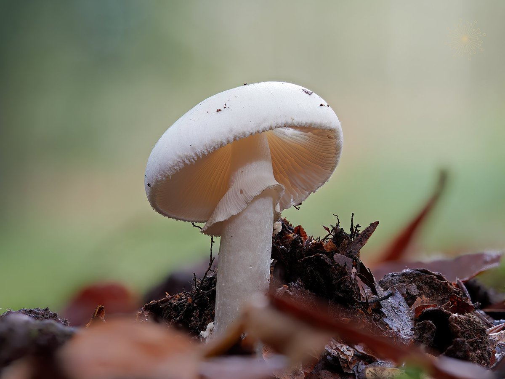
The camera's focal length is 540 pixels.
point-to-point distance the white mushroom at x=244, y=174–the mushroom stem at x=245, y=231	0.021 m.
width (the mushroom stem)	0.019 m.
